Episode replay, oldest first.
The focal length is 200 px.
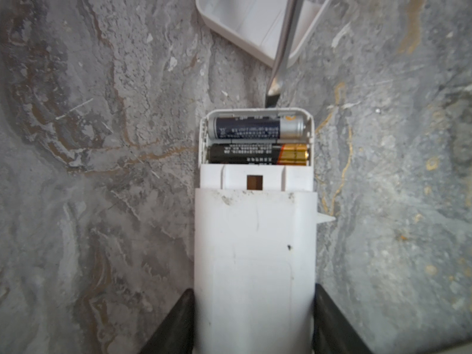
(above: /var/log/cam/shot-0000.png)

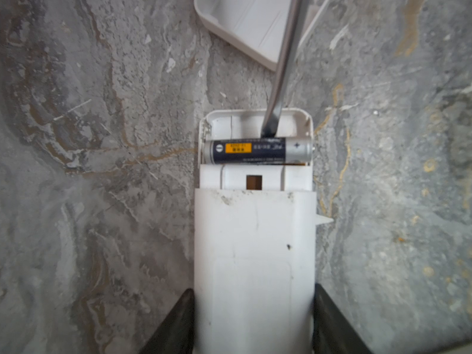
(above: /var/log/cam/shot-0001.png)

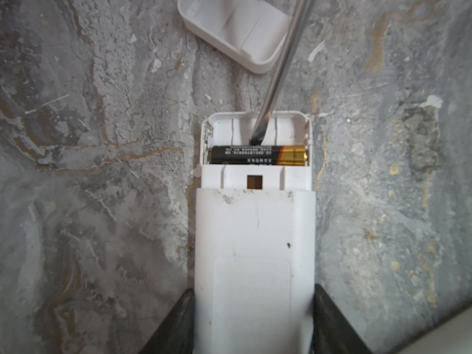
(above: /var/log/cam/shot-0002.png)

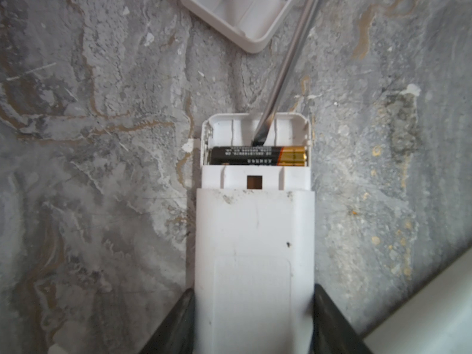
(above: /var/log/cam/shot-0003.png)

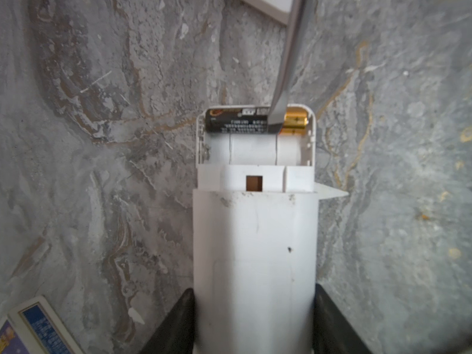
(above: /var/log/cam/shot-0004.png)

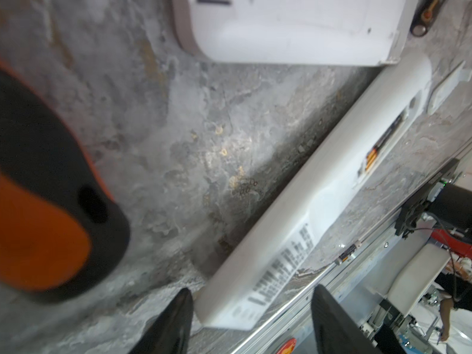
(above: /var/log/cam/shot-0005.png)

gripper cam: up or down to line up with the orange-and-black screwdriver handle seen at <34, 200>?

Up

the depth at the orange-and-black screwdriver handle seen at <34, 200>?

Roughly 3.6 cm

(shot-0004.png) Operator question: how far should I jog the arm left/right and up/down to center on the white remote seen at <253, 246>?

Right 0.2 cm / up 2.9 cm

